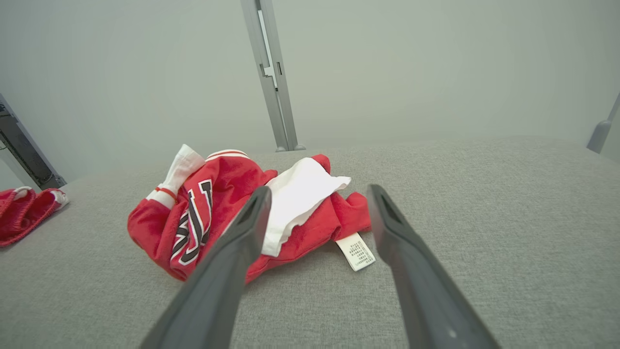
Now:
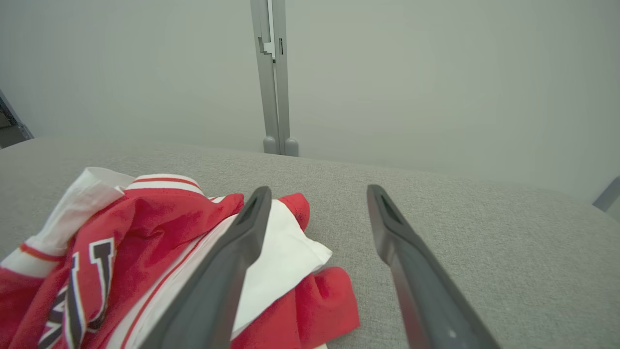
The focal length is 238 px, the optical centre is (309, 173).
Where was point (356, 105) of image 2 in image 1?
[350, 105]
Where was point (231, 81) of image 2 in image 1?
[241, 104]
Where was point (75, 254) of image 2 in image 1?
[190, 190]
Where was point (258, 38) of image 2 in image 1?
[260, 64]
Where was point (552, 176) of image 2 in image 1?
[537, 135]
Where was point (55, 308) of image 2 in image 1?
[180, 226]
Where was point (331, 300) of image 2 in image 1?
[356, 206]
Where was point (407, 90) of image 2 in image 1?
[391, 84]
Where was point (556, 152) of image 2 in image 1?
[534, 113]
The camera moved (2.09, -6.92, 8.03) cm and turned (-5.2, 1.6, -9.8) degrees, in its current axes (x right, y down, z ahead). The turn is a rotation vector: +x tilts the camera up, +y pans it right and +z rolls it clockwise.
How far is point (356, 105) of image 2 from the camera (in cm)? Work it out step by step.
In image 1: (350, 105)
Lens distortion: small
Corrected for the turn = (350, 105) rotated by (5.2, -1.6, 9.8) degrees = (357, 89)
Shift in y = 89 - 105 = -16 px
Pixels from centre = 89 - 173 = -84 px
Depth = (focal length * move down - pixels from centre * move ahead) / shift = (238 * (-6.92) - (-84) * 8.03) / (-16) = (-1646.96 - (-674.52)) / (-16) = -972.44 / (-16) = 60.8 cm
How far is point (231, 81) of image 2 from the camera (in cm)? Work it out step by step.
In image 1: (241, 104)
Lens distortion: small
Corrected for the turn = (241, 104) rotated by (5.2, -1.6, 9.8) degrees = (247, 68)
Shift in x = 247 - 231 = 16 px
Pixels from centre = 247 - 309 = -62 px
Depth = (focal length * move right - pixels from centre * move ahead) / shift = (238 * 2.09 - (-62) * 8.03) / 16 = (497.42 - (-497.86)) / 16 = 995.28 / 16 = 62.2 cm
